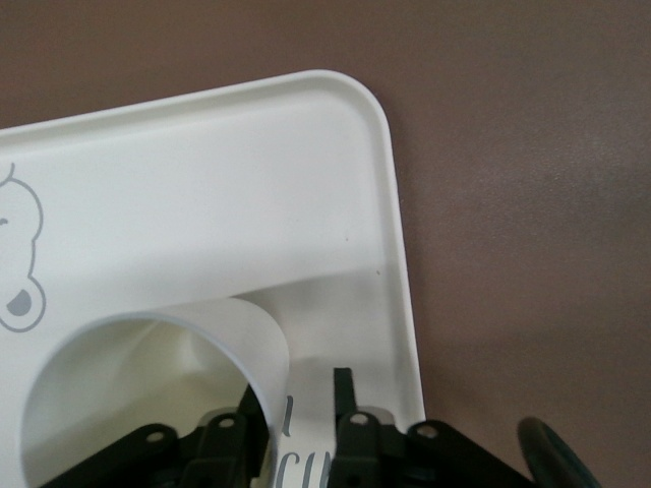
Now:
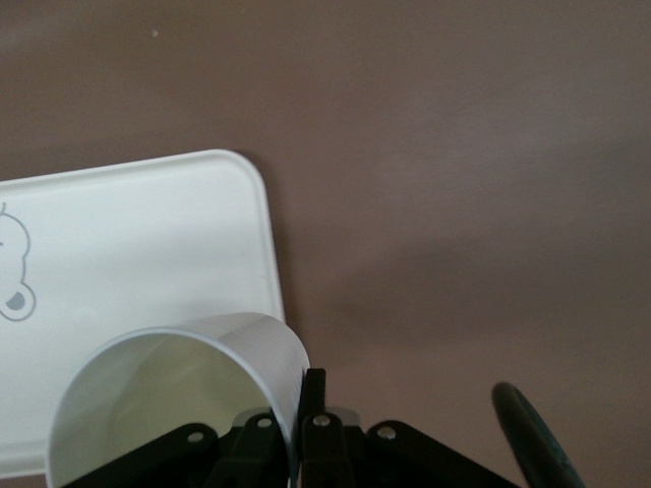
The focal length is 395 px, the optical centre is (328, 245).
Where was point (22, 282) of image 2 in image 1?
[30, 275]
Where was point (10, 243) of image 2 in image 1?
[17, 220]
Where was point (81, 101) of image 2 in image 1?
[122, 16]
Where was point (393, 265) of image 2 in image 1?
[593, 260]
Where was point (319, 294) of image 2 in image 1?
[469, 304]
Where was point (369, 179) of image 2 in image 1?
[556, 120]
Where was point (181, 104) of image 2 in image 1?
[263, 14]
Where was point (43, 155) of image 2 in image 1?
[67, 94]
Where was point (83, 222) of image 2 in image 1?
[116, 189]
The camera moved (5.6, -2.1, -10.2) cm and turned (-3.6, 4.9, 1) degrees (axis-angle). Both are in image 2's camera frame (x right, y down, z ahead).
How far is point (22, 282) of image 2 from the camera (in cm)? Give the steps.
Same point in image 1: (30, 275)
Lens distortion: small
Corrected for the turn = (30, 275) rotated by (3.6, -4.9, -1) degrees = (-25, 257)
Disparity in x = -25 - 22 = -47 px
Pixels from centre = -25 - 328 = -353 px
Depth = (focal length · move right - pixels from centre · move ahead) / disparity = (395 · 5.6 - (-353) · (-10.2)) / (-47) = (2212 - 3600.6) / (-47) = -1388.6 / (-47) = 29.5 cm
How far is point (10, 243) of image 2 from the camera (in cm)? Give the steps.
Same point in image 1: (17, 220)
Lens distortion: small
Corrected for the turn = (17, 220) rotated by (3.6, -4.9, -1) degrees = (-45, 198)
Disparity in x = -45 - 10 = -55 px
Pixels from centre = -45 - 328 = -373 px
Depth = (focal length · move right - pixels from centre · move ahead) / disparity = (395 · 5.6 - (-373) · (-10.2)) / (-55) = (2212 - 3804.6) / (-55) = -1592.6 / (-55) = 29.0 cm
